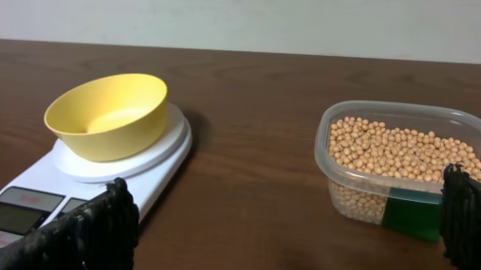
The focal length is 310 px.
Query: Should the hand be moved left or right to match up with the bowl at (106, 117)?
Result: Left, judging by the image.
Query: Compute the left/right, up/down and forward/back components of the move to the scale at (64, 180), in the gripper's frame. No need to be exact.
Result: You'd move 22 cm to the left, 13 cm down and 17 cm forward.
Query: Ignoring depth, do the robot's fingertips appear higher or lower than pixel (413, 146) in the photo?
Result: The robot's fingertips are lower in the photo.
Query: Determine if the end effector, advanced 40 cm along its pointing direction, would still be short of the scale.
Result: Nope
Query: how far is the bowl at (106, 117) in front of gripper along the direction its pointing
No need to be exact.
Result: 25 cm more.
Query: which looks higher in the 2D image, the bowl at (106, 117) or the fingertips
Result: In the 2D image, the bowl at (106, 117) appears higher than the fingertips.
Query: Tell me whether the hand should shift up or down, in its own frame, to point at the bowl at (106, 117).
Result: To aim directly at the bowl at (106, 117), the end effector must shift, in its own frame, down.
